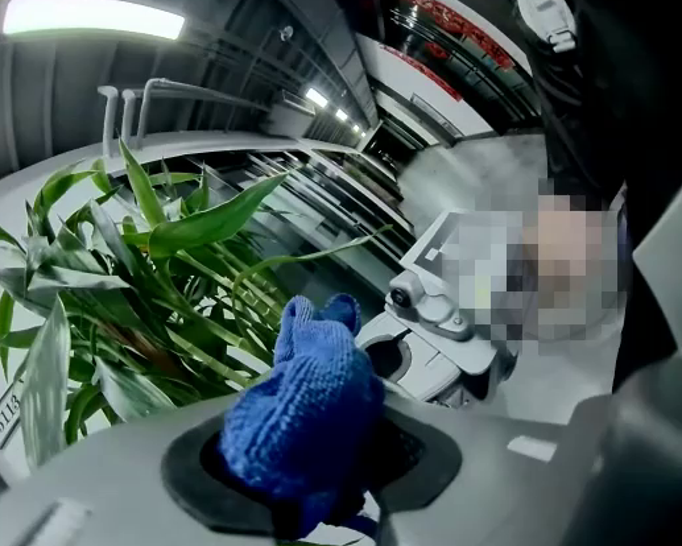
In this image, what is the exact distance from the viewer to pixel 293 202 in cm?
187.5

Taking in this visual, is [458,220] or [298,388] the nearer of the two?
[298,388]

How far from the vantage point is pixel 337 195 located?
2.812 m

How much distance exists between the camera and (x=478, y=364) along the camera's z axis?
0.320 feet

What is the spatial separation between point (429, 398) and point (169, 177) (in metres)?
0.574

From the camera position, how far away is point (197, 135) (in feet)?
5.342

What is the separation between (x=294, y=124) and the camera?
3.206 meters

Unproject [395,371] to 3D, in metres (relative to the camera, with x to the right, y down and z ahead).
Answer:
(0.042, 0.071, 0.137)

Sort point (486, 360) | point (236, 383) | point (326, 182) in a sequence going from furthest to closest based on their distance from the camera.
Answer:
point (326, 182) > point (236, 383) > point (486, 360)

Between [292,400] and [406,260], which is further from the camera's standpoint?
[406,260]

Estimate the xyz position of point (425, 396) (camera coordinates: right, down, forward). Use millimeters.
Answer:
(53, 72, 105)

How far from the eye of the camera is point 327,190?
2787mm

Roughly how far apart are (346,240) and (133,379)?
1.944 meters

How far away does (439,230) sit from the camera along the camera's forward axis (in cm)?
14.7

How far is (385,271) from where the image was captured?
80.09 inches

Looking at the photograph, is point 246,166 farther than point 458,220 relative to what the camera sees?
Yes

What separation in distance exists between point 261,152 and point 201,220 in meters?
2.531

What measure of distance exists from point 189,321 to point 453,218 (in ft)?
1.000

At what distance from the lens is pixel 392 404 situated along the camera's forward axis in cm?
7.9

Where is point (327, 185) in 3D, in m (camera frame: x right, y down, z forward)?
(-0.167, -1.287, 2.825)

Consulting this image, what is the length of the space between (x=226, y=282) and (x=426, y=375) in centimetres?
25.6

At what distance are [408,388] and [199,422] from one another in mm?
118

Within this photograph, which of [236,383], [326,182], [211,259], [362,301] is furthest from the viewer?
[326,182]
